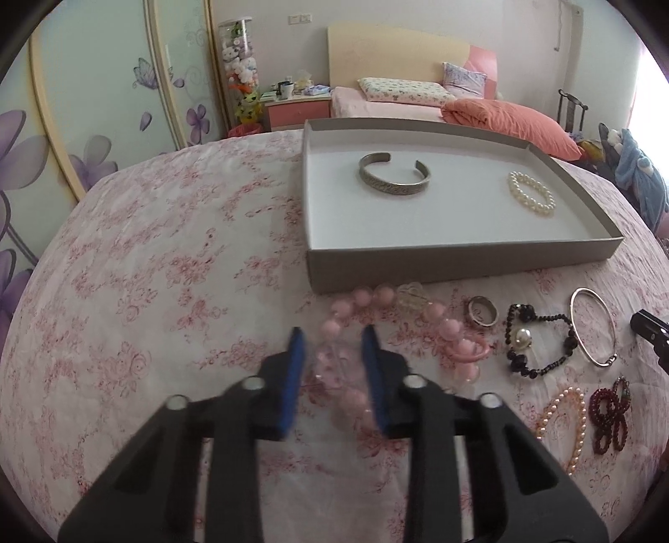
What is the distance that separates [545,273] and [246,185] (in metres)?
0.273

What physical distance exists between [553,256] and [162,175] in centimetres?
42.4

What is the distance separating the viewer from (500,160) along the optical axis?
0.265 metres

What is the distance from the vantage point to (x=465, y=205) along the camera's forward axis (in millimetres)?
198

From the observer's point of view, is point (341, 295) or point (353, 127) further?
point (353, 127)

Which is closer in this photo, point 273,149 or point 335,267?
point 335,267

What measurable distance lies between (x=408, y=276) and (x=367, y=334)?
1.87 inches

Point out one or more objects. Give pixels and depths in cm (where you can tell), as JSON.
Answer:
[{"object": "ring", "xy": [482, 311]}, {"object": "pink pearl bracelet", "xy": [564, 422]}, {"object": "pink bead bracelet", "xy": [418, 311]}, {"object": "grey tray", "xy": [460, 260], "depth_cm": 13.1}, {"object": "black bead bracelet", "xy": [539, 342]}, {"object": "dark red bead string", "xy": [608, 417]}]

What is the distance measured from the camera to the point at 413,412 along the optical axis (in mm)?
67

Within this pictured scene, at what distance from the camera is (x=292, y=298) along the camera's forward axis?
0.145 meters

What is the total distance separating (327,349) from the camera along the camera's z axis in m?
0.124

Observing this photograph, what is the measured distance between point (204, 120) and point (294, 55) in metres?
0.866

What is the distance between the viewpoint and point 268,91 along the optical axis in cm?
162.8

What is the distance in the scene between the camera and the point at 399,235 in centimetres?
17.4

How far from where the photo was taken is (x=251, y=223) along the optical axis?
18.8 cm

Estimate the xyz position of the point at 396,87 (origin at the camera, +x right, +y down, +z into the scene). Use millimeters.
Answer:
(426, -1243, 1366)

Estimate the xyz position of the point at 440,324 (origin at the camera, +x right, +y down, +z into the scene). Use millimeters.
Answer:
(58, 28, 129)

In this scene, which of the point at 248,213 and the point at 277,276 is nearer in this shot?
the point at 277,276
